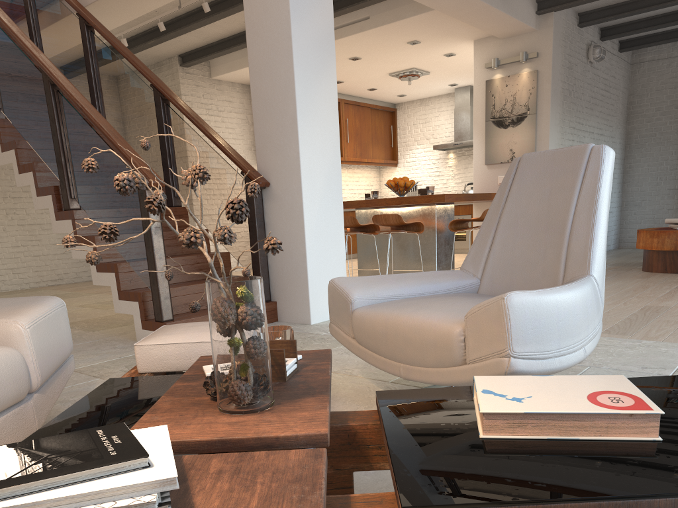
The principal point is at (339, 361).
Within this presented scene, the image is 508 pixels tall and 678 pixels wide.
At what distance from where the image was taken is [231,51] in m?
7.41

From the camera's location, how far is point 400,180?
5978 millimetres

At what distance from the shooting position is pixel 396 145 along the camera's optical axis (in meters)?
11.3

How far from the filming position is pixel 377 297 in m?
2.39

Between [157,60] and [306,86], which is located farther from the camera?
[157,60]

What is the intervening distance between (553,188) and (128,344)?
2.88m

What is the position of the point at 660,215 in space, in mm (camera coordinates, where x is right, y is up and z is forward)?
(5148, 2333, 9245)

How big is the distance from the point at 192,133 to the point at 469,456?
14.1 feet

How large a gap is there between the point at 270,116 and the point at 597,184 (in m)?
2.65

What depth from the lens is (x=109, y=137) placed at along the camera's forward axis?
12.1 feet

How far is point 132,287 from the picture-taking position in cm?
407

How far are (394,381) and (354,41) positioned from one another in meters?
5.82

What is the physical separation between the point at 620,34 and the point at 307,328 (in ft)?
21.9

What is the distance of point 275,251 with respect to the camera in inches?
41.0

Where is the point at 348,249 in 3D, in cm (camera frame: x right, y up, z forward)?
(17, 201, 1030)

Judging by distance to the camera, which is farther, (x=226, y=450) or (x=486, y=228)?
(x=486, y=228)

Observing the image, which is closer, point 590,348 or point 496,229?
point 590,348

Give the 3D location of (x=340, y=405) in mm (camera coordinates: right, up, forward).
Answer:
(7, -187, 2434)

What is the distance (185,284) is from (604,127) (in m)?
7.13

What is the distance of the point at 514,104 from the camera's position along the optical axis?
7.05m

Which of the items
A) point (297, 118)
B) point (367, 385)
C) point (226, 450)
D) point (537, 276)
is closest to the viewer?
point (226, 450)

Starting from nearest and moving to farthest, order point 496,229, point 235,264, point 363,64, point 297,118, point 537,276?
point 537,276, point 496,229, point 297,118, point 363,64, point 235,264

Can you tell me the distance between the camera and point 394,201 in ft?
18.3
